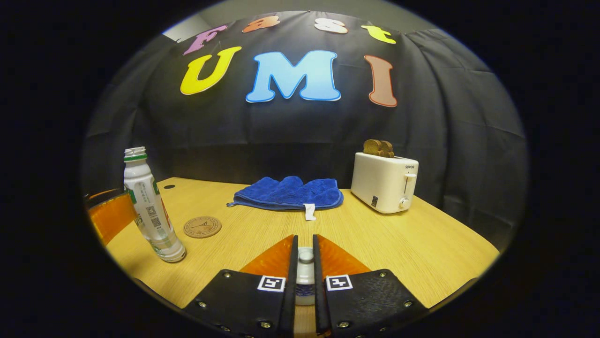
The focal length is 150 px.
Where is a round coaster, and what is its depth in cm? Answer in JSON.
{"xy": [200, 226], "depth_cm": 23.5}
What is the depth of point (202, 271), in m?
0.128
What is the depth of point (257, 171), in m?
0.597
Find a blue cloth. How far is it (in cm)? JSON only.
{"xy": [272, 195], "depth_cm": 37.6}
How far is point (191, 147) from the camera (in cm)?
57.2
